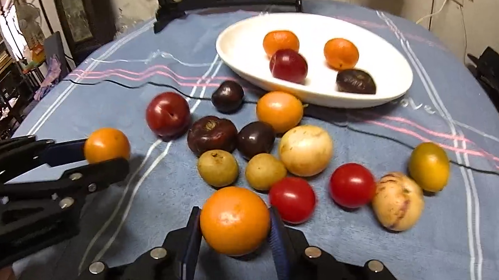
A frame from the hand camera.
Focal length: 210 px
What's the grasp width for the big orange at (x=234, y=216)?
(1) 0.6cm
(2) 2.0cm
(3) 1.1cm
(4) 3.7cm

4

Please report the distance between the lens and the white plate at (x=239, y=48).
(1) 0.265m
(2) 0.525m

1

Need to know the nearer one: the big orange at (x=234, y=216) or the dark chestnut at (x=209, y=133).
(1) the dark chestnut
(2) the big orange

2

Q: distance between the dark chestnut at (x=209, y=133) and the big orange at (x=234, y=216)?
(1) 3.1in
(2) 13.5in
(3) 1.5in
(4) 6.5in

1

